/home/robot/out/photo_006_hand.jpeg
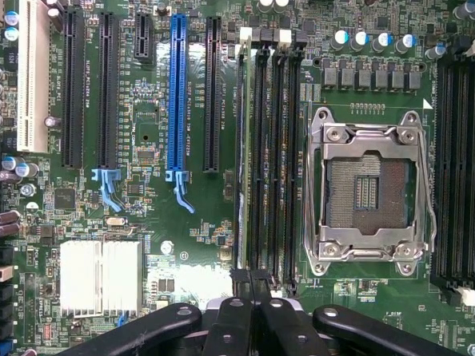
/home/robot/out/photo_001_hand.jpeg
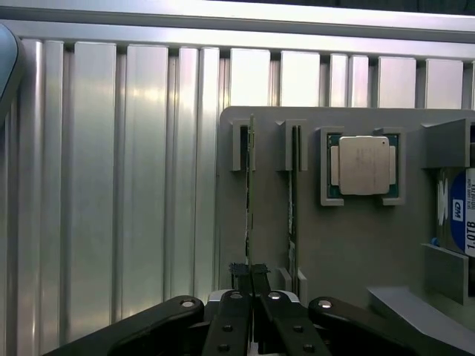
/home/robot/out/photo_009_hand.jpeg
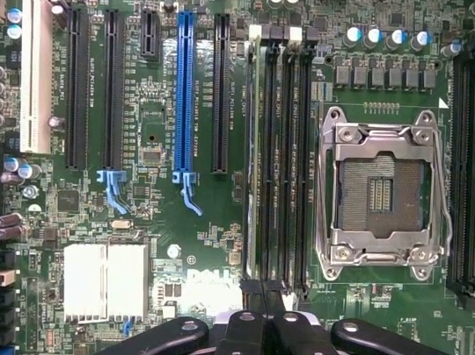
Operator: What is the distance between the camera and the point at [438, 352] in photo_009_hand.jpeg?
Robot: about 8.5 cm
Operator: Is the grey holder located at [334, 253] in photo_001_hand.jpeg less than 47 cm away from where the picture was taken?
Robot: yes
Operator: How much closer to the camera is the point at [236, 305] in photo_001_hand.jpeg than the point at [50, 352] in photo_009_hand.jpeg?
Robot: 10.1 cm
